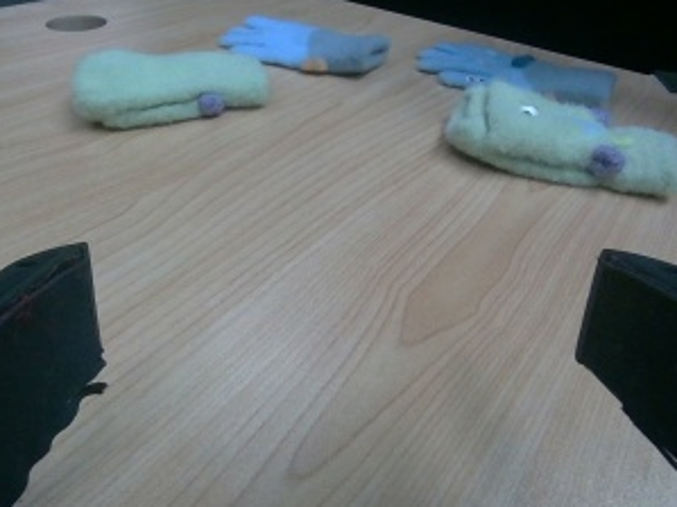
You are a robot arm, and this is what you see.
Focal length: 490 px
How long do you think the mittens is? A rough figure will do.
4 in
